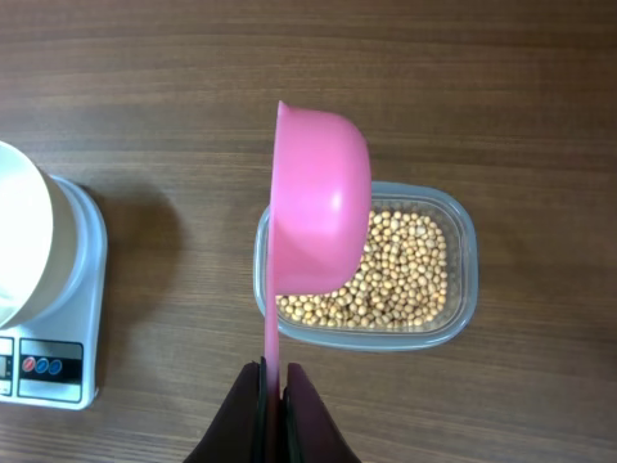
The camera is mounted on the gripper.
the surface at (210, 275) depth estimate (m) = 0.388
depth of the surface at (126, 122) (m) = 0.423
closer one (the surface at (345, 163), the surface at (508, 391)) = surface at (345, 163)
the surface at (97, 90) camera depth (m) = 0.433
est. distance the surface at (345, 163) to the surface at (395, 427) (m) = 0.293
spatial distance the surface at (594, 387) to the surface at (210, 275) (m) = 0.333
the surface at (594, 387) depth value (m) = 0.349
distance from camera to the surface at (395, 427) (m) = 0.354
